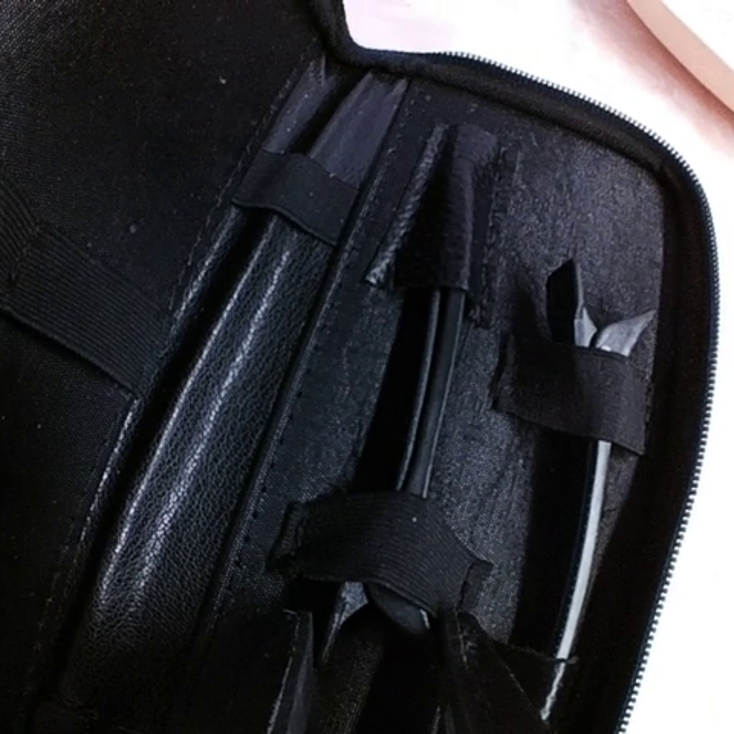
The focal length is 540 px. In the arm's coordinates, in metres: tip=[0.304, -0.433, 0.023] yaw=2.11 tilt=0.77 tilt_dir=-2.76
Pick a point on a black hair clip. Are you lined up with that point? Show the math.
Black hair clip: at (433, 369)
Going straight down, the gripper lands at: (376, 635)
Gap right in the image ≈ 0.013 m
Gap up in the image ≈ 0.054 m
Image right, in the arm's axes = (cos(yaw), sin(yaw)) = (cos(2.11), sin(2.11)) = (-0.513, 0.858)
Image up, in the arm's axes = (-sin(yaw), cos(yaw)) = (-0.858, -0.513)
Move = gap right × image right + gap up × image up = 0.013 × (-0.513, 0.858) + 0.054 × (-0.858, -0.513) = (-0.053, -0.017) m
Goal = tip + move = (0.304, -0.433) + (-0.053, -0.017) = (0.251, -0.450) m
Distance to move = √((-0.053)² + (-0.017)²) = 0.056 m
Lined up (within 0.02 m)? 0.056 ≥ 0.02, so no
